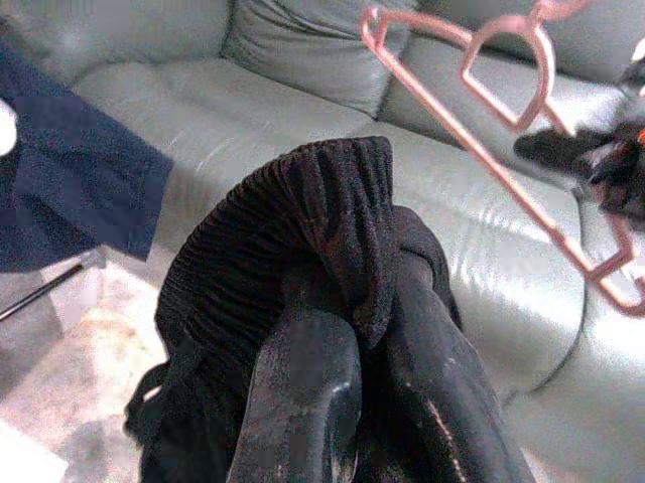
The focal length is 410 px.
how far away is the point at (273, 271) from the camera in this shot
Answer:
About 3.9 inches from the camera.
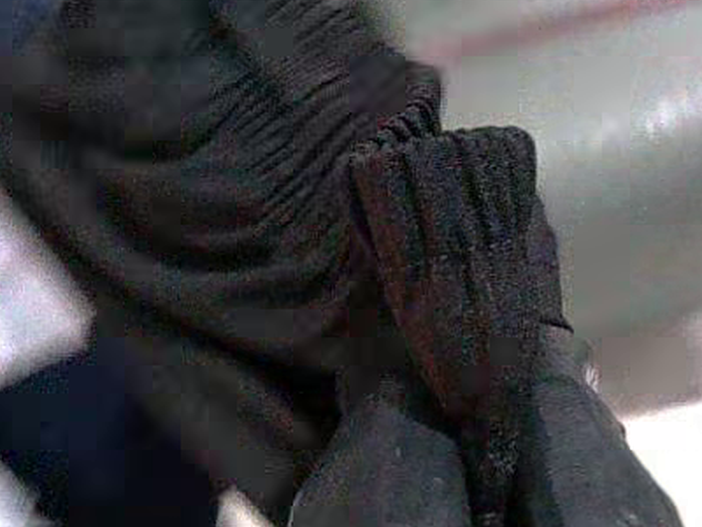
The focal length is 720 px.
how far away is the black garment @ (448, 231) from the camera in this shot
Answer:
About 2.7 inches from the camera.
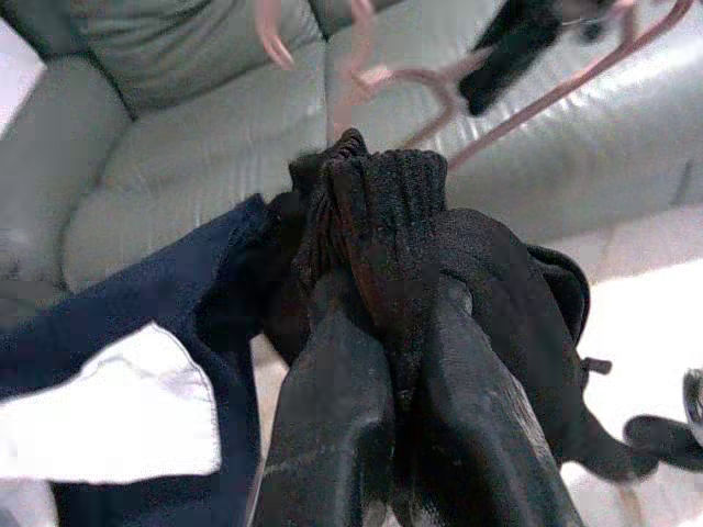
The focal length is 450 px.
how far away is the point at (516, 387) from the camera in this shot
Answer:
About 2.4 inches from the camera.
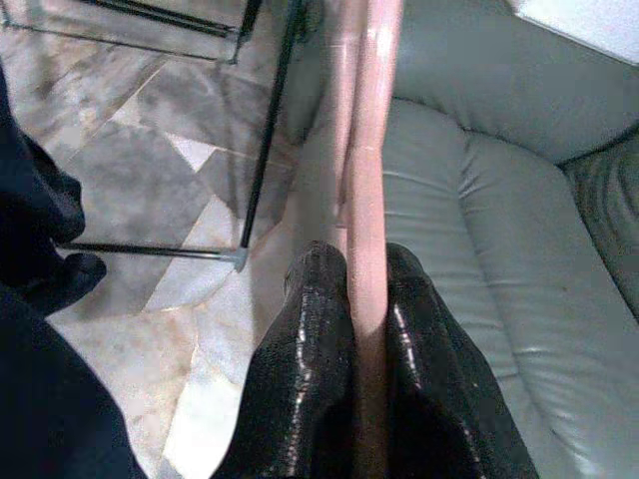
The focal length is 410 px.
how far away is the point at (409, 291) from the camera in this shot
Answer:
About 2.8 inches from the camera.
